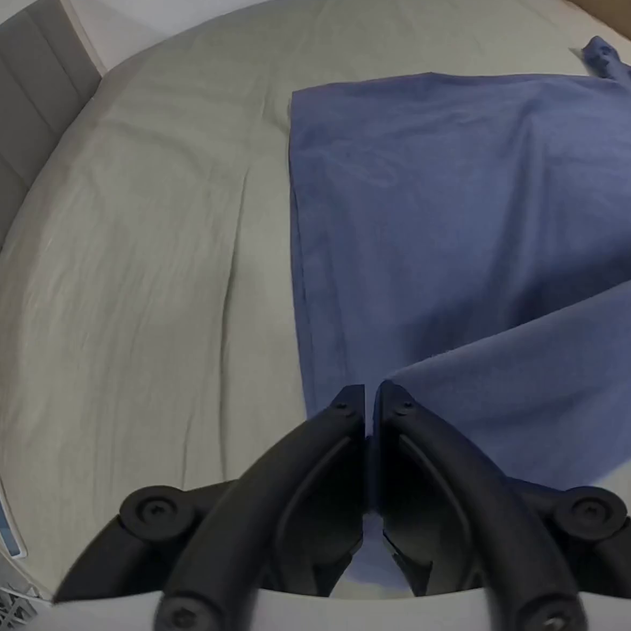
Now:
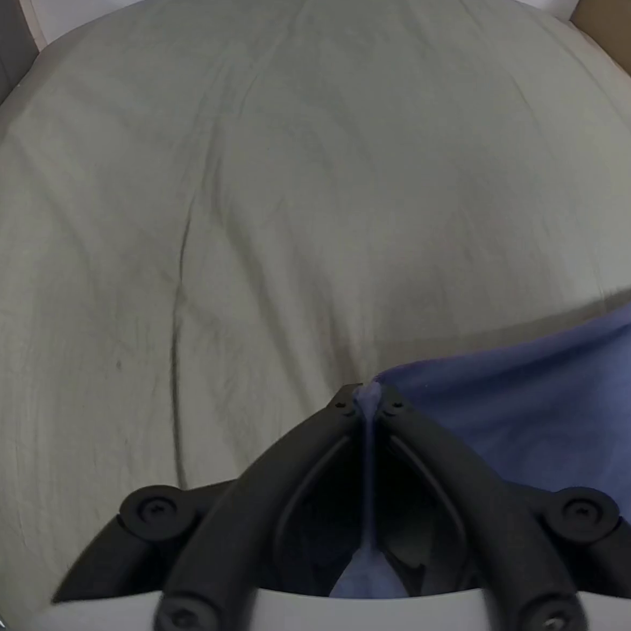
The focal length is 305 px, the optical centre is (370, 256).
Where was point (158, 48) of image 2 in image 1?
[217, 59]
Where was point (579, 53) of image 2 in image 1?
[553, 16]
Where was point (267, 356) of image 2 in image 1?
[301, 183]
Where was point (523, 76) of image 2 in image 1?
[484, 38]
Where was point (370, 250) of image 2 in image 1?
[360, 134]
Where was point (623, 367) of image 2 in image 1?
[557, 194]
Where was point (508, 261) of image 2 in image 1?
[449, 133]
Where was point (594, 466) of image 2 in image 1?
[544, 263]
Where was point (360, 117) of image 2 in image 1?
[357, 77]
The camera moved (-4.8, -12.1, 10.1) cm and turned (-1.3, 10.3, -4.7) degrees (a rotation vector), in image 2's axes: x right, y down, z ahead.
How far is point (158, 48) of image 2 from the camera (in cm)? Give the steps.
In image 1: (217, 59)
Lens distortion: too large to triangulate
Estimated depth: about 25.7 cm
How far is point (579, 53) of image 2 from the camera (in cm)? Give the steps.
In image 1: (553, 16)
Lens distortion: too large to triangulate
Estimated depth: about 44.1 cm
